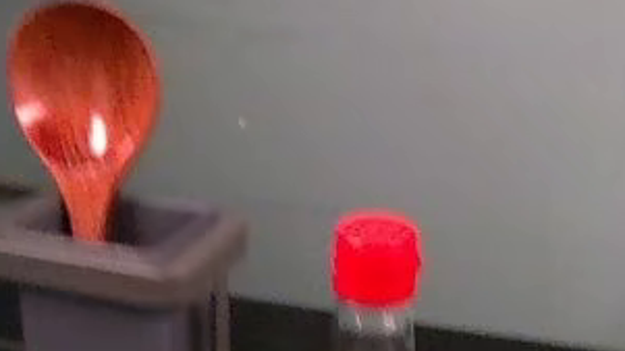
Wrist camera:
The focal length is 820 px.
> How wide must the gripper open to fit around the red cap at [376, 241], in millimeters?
29 mm.
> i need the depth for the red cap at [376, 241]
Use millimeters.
267 mm.
